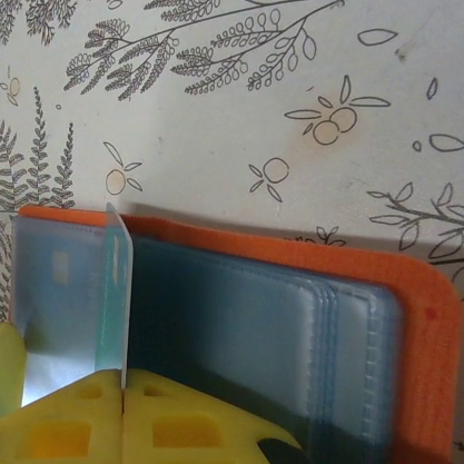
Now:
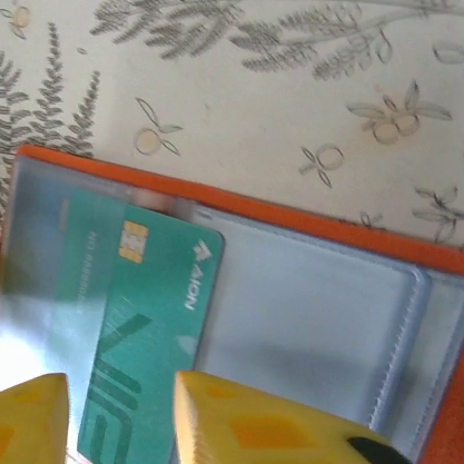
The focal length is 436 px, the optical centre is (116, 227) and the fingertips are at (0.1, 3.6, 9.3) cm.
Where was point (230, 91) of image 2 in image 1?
[177, 119]
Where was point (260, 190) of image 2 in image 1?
[217, 215]
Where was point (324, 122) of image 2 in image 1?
[264, 134]
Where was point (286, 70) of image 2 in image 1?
[222, 87]
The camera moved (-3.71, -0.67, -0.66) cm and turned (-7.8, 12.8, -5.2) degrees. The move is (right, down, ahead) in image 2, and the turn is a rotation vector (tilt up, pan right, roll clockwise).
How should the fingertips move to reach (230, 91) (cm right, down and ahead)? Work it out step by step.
In image 1: (177, 119)
Lens distortion: small
Corrected for the turn = (177, 119) rotated by (7.8, -12.8, 5.2) degrees = (92, 56)
Parallax in x = 92 - 230 = -138 px
Pixels from centre = 92 - 116 = -24 px
Depth = (focal length * move right - pixels from centre * move ahead) / parallax = (436 * (-3.71) - (-24) * (-0.66)) / (-138) = (-1617.56 - 15.84) / (-138) = -1633.4 / (-138) = 11.8 cm
Right of the camera = (x - centre x) * depth / focal length = (230 - 116) * 11.8 / 436 = 3.1 cm
Down from the camera = (y - centre y) * depth / focal length = (91 - 227) * 11.8 / 436 = -3.7 cm
From the fingertips = (right, down, depth) - fingertips = (3.1, -3.7, 11.8) - (0.1, 3.6, 9.3) = (3.0, -7.3, 2.5) cm
Is that point where the fingertips would close? no
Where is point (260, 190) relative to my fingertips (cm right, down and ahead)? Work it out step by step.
In image 1: (217, 215)
Lens distortion: small
Corrected for the turn = (217, 215) rotated by (7.8, -12.8, 5.2) degrees = (122, 161)
Parallax in x = 122 - 260 = -138 px
Pixels from centre = 122 - 116 = 6 px
Depth = (focal length * move right - pixels from centre * move ahead) / parallax = (436 * (-3.71) - 6 * (-0.66)) / (-138) = (-1617.56 - (-3.96)) / (-138) = -1613.6 / (-138) = 11.7 cm
Right of the camera = (x - centre x) * depth / focal length = (260 - 116) * 11.7 / 436 = 3.9 cm
Down from the camera = (y - centre y) * depth / focal length = (190 - 227) * 11.7 / 436 = -1.0 cm
From the fingertips = (right, down, depth) - fingertips = (3.9, -1.0, 11.7) - (0.1, 3.6, 9.3) = (3.8, -4.6, 2.4) cm
Is that point where the fingertips would close? no
